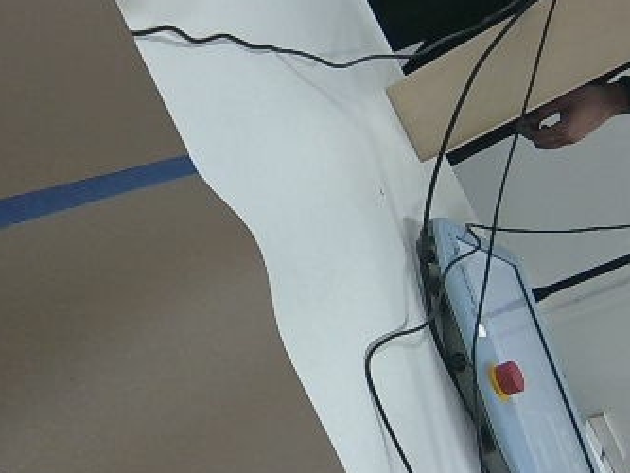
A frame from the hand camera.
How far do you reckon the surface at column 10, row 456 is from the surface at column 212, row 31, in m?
around 0.52m
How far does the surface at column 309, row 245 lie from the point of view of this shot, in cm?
around 71cm
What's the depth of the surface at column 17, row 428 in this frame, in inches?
around 10in
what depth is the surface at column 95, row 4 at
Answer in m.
around 0.39m
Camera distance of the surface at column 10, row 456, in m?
around 0.26m
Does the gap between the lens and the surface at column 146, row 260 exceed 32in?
nope
